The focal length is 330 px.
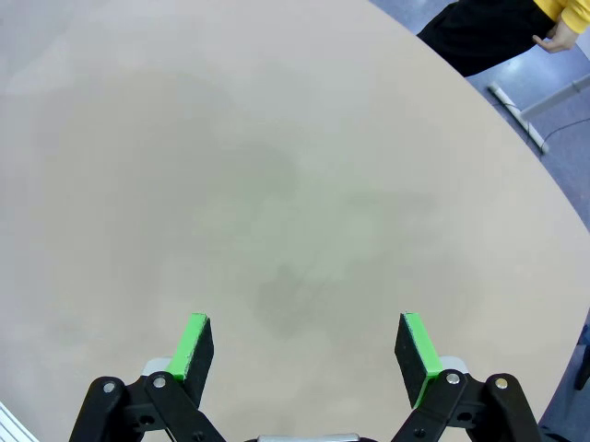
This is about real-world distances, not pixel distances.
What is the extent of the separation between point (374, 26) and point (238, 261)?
0.288m

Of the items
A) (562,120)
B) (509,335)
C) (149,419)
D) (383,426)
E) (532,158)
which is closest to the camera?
(149,419)

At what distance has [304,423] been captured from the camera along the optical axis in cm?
25.5

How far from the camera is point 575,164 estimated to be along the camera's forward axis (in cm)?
143.4

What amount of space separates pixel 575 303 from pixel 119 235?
540mm

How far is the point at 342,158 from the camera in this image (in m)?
0.289

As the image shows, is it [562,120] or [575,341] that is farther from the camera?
[562,120]

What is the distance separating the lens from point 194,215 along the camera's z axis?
0.261 metres

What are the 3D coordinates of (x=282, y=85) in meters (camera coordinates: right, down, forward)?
(-0.013, -0.129, 0.289)

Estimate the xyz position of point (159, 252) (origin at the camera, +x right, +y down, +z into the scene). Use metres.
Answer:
(-0.109, 0.022, 0.253)

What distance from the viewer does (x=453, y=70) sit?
33.2 centimetres

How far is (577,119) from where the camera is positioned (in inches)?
59.01

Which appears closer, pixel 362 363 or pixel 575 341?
pixel 362 363

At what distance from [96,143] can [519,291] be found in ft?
1.488

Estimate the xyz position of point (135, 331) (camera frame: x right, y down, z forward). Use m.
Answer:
(-0.131, 0.086, 0.241)

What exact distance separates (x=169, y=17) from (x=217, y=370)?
1.114 ft

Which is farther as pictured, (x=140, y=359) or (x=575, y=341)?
(x=575, y=341)

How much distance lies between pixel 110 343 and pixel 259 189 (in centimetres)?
18.2

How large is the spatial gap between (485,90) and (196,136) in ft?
5.326

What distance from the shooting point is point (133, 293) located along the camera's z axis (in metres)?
0.245

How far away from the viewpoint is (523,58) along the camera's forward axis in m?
1.496

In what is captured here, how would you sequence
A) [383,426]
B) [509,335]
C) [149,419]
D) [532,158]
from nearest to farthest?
[149,419]
[383,426]
[509,335]
[532,158]

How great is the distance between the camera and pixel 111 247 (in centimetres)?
24.6
